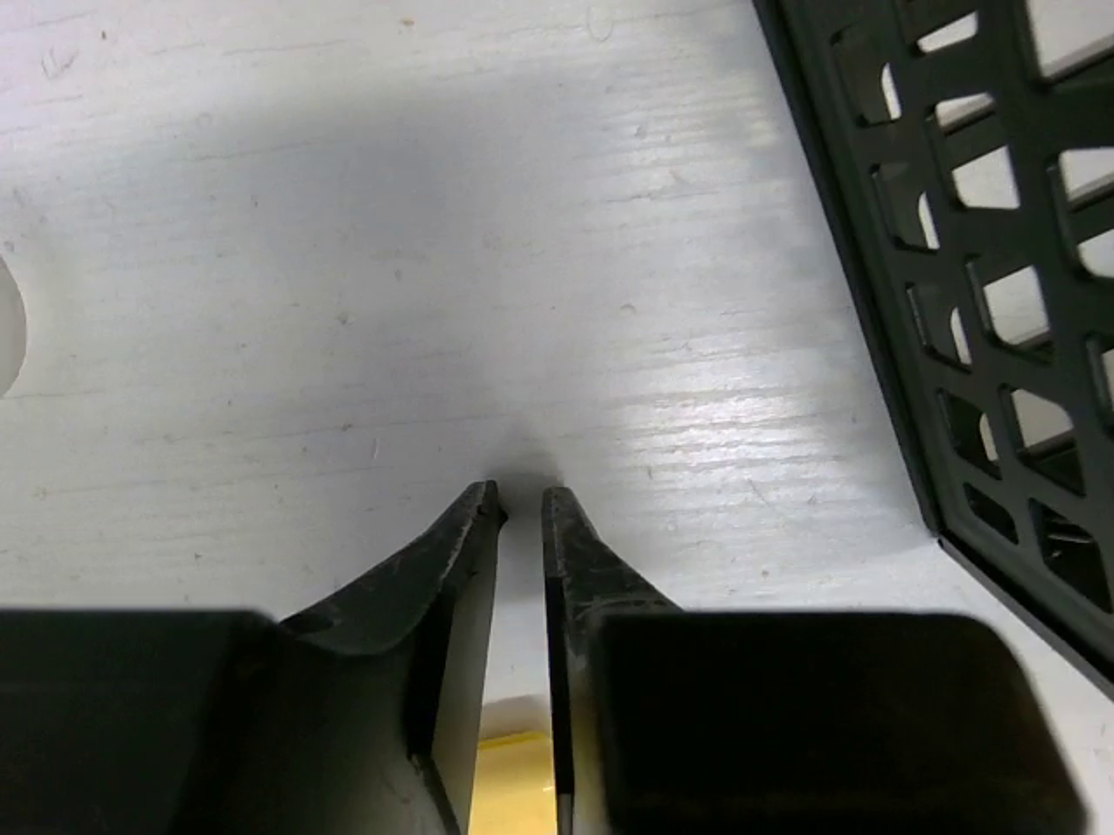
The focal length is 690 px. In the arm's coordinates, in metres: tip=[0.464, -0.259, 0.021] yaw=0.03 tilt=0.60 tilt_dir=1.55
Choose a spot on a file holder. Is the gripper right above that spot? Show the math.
File holder: pixel (993, 261)
Spot straight below the gripper: (519, 499)
Gap right in the picture ≈ 0.064 m
Gap up in the picture ≈ 0.053 m
Picture right, in the arm's axes = (cos(yaw), sin(yaw)) = (cos(0.03), sin(0.03)) = (1.000, 0.030)
Picture up, in the arm's axes = (-sin(yaw), cos(yaw)) = (-0.030, 1.000)
Move = gap right × picture right + gap up × picture up = 0.064 × (1.000, 0.030) + 0.053 × (-0.030, 1.000) = (0.062, 0.055) m
Goal = tip + move = (0.464, -0.259) + (0.062, 0.055) = (0.526, -0.204) m
Length of the move = √(0.062² + 0.055²) = 0.083 m
Lined up (within 0.02 m)? 0.083 ≥ 0.02, so no
